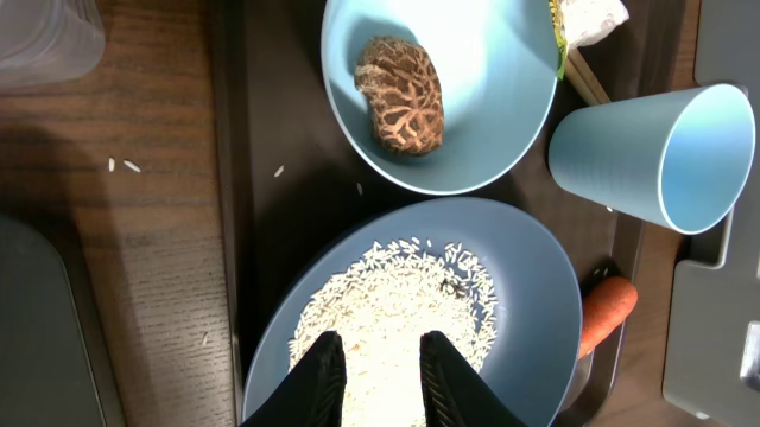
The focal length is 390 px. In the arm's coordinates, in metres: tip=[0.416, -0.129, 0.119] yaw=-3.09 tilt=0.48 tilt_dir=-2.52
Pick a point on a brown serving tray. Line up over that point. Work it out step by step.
Brown serving tray: pixel (291, 212)
Where the gripper would land: (289, 233)
Offset right in the picture ≈ 0.002 m
Offset up in the picture ≈ 0.011 m
Picture right, in the arm's axes = (cos(yaw), sin(yaw)) = (cos(-3.09), sin(-3.09)) = (-0.999, -0.052)
Picture up, in the arm's axes = (-sin(yaw), cos(yaw)) = (0.052, -0.999)
Move = offset right × picture right + offset up × picture up = 0.002 × (-0.999, -0.052) + 0.011 × (0.052, -0.999) = (-0.001, -0.011) m
Target = tip + move = (0.416, -0.129) + (-0.001, -0.011) = (0.415, -0.140) m
Length of the move = √((-0.001)² + (-0.011)²) = 0.011 m
Lined up before the move (within 0.02 m)? 0.011 < 0.02, so yes
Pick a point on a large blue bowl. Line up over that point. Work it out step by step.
Large blue bowl: pixel (529, 365)
Where the gripper would land: (289, 233)
Offset right in the picture ≈ 0.152 m
Offset up in the picture ≈ -0.101 m
Picture right, in the arm's axes = (cos(yaw), sin(yaw)) = (cos(-3.09), sin(-3.09)) = (-0.999, -0.052)
Picture up, in the arm's axes = (-sin(yaw), cos(yaw)) = (0.052, -0.999)
Move = offset right × picture right + offset up × picture up = 0.152 × (-0.999, -0.052) + (-0.101) × (0.052, -0.999) = (-0.157, 0.093) m
Target = tip + move = (0.416, -0.129) + (-0.157, 0.093) = (0.259, -0.036) m
Length of the move = √((-0.157)² + 0.093²) = 0.182 m
Lined up before the move (within 0.02 m)? 0.182 ≥ 0.02, so no
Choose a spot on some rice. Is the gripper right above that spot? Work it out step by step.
Rice: pixel (407, 292)
Where the gripper would land: (289, 233)
Offset right in the picture ≈ 0.070 m
Offset up in the picture ≈ -0.043 m
Picture right, in the arm's axes = (cos(yaw), sin(yaw)) = (cos(-3.09), sin(-3.09)) = (-0.999, -0.052)
Picture up, in the arm's axes = (-sin(yaw), cos(yaw)) = (0.052, -0.999)
Move = offset right × picture right + offset up × picture up = 0.070 × (-0.999, -0.052) + (-0.043) × (0.052, -0.999) = (-0.072, 0.039) m
Target = tip + move = (0.416, -0.129) + (-0.072, 0.039) = (0.344, -0.090) m
Length of the move = √((-0.072)² + 0.039²) = 0.082 m
Lined up (within 0.02 m)? 0.082 ≥ 0.02, so no
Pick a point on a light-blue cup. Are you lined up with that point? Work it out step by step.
Light-blue cup: pixel (650, 153)
Where the gripper would land: (289, 233)
Offset right in the picture ≈ 0.160 m
Offset up in the picture ≈ 0.045 m
Picture right, in the arm's axes = (cos(yaw), sin(yaw)) = (cos(-3.09), sin(-3.09)) = (-0.999, -0.052)
Picture up, in the arm's axes = (-sin(yaw), cos(yaw)) = (0.052, -0.999)
Move = offset right × picture right + offset up × picture up = 0.160 × (-0.999, -0.052) + 0.045 × (0.052, -0.999) = (-0.158, -0.053) m
Target = tip + move = (0.416, -0.129) + (-0.158, -0.053) = (0.258, -0.182) m
Length of the move = √((-0.158)² + (-0.053)²) = 0.167 m
Lined up (within 0.02 m)? 0.167 ≥ 0.02, so no
